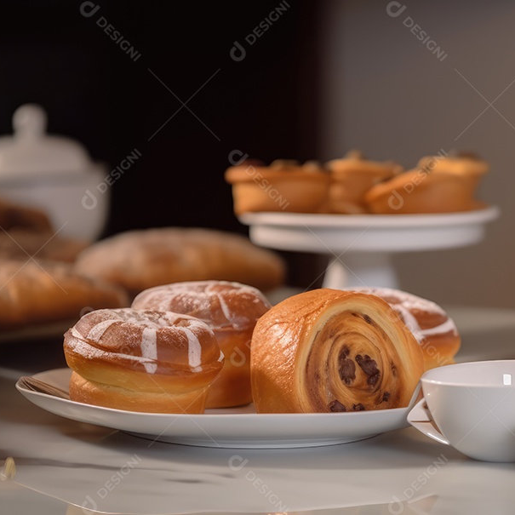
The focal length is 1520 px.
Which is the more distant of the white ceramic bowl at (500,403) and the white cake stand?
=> the white cake stand
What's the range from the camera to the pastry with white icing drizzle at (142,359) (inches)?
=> 37.2 inches
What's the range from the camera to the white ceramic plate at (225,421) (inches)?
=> 36.4 inches
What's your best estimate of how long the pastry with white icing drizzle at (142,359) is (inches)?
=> 3.9 inches
